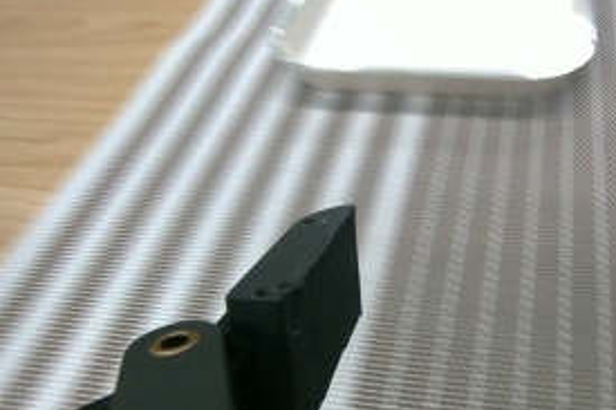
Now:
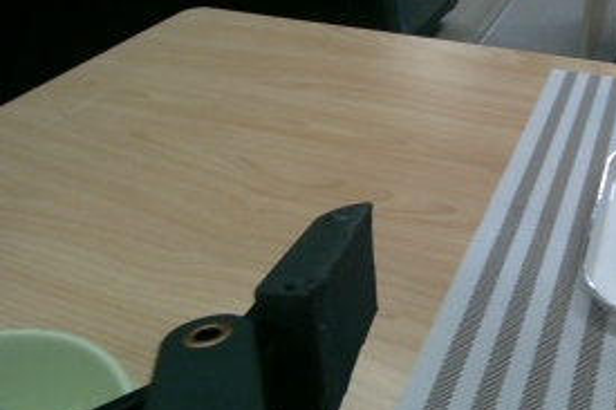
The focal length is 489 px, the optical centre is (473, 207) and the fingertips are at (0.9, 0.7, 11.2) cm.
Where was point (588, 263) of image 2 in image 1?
[297, 43]
